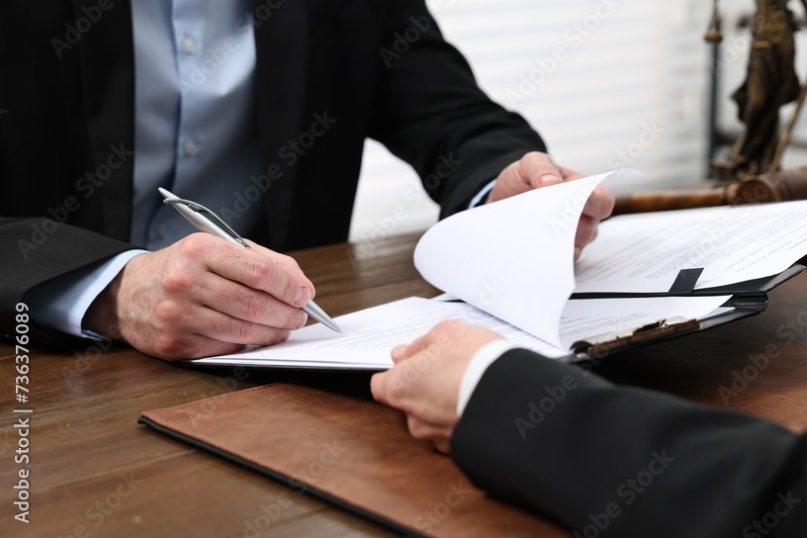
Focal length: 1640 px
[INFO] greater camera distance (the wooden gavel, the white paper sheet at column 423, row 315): the wooden gavel
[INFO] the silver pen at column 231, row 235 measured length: 145 mm
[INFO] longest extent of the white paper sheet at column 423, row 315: 316 mm
